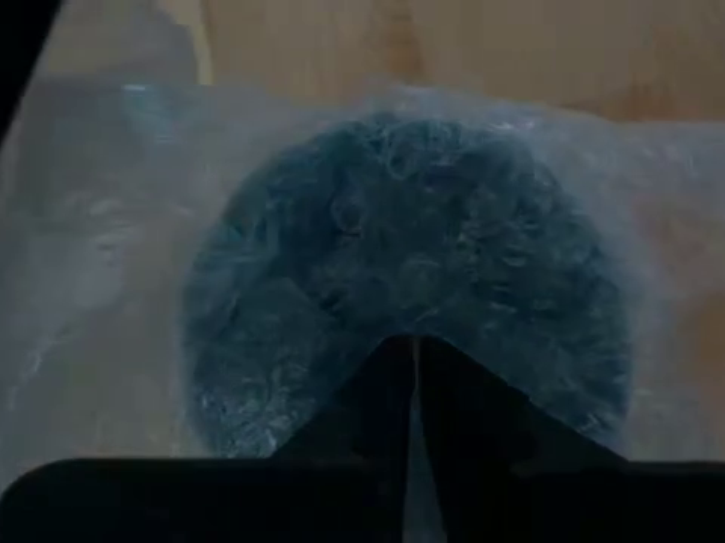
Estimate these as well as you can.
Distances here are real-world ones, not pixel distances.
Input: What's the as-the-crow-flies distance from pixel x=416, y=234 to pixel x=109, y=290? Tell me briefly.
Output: The 3D distance between pixel x=416, y=234 and pixel x=109, y=290 comes to 13.7 centimeters.
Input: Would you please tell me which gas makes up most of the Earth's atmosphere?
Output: Nitrogen makes up most of the Earth's atmosphere.
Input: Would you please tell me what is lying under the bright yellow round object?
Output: The round object is dark blue-green.
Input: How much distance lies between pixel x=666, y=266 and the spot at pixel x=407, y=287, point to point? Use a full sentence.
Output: The 3D distance between pixel x=666, y=266 and the spot at pixel x=407, y=287 comes to 10.8 centimeters.
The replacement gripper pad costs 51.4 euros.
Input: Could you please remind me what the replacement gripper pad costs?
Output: The replacement gripper pad costs 51.4 euros.
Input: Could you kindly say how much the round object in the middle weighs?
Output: I'm sorry, but its weight can't be told from a photo.
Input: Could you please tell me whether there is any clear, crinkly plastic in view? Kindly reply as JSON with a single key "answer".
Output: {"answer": "yes"}
